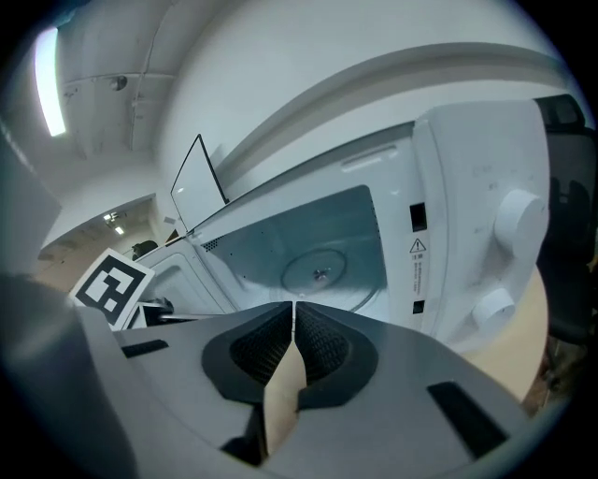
Looking through the camera, the spot at (280,111) is about 66 cm away.
Measured from the camera, the spot at (331,312) is 8 cm away.
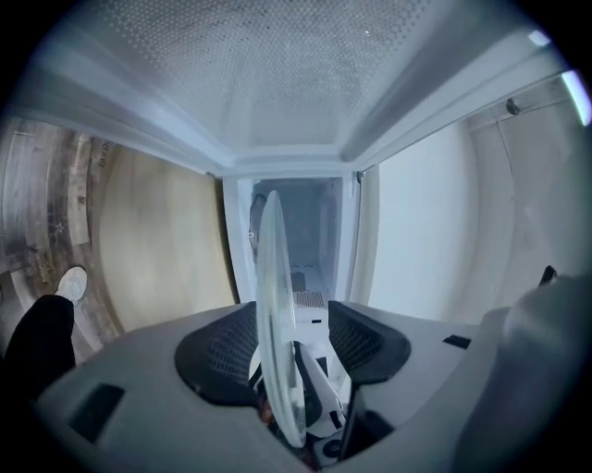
Looking through the camera, the spot at (363,256) is about 24 cm away.
Measured from the camera, the spot at (368,155) is 14 cm away.
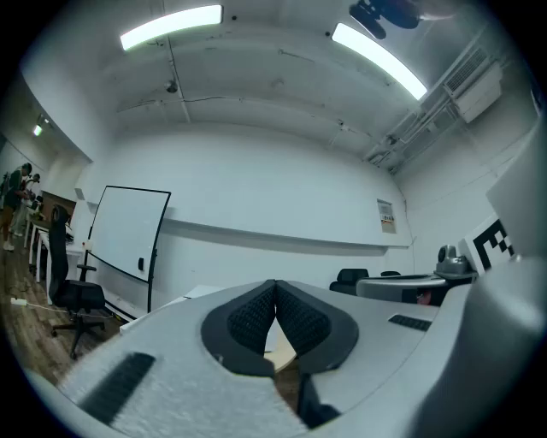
Looking through the camera, the spot at (261,185) is about 143 cm away.
Measured from the camera, the spot at (376,200) is 170 cm away.
